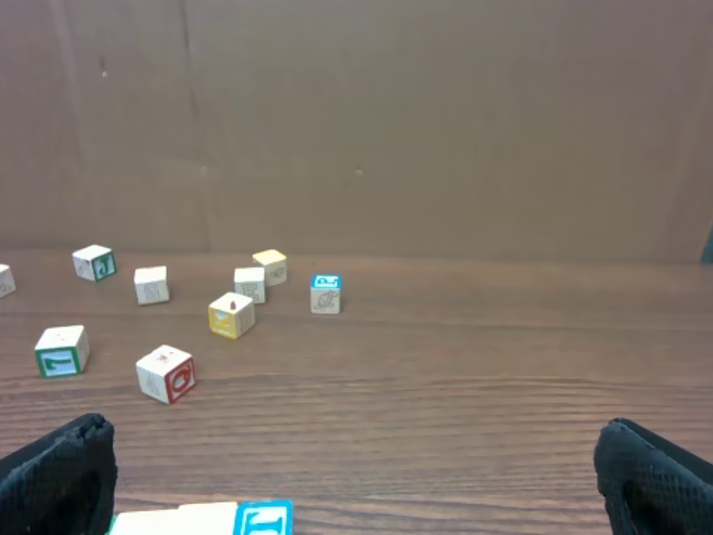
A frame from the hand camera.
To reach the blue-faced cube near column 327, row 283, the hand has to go left.
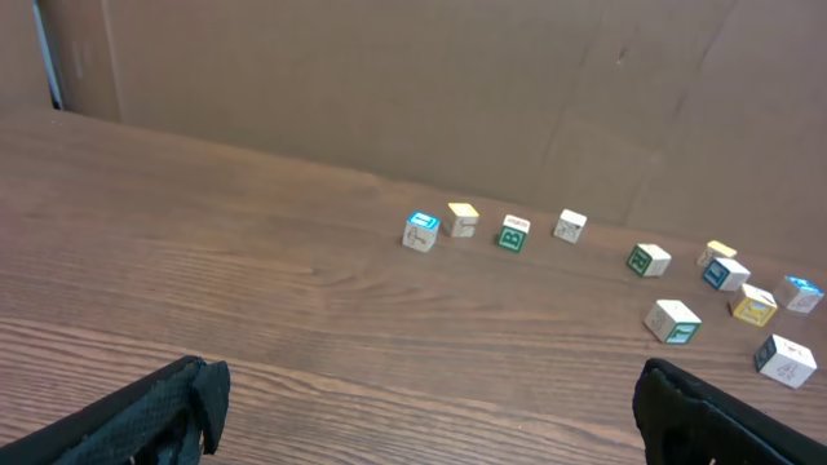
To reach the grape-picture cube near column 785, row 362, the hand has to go right.
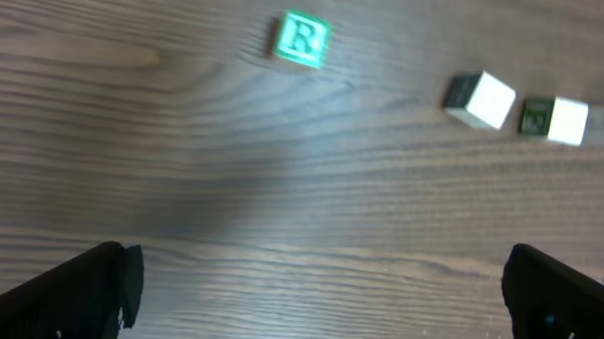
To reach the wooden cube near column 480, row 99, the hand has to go right.
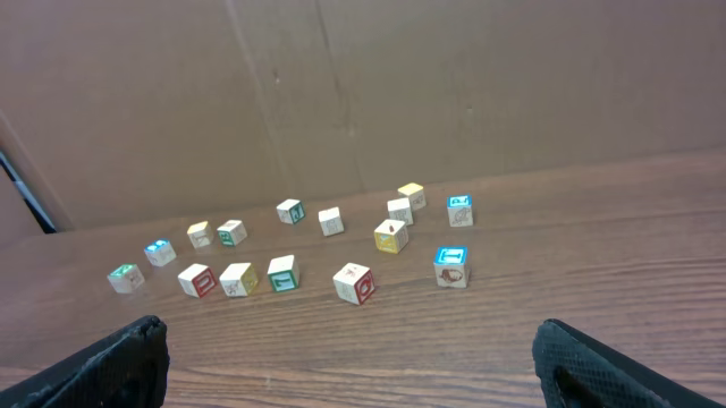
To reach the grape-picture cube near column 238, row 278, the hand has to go left.
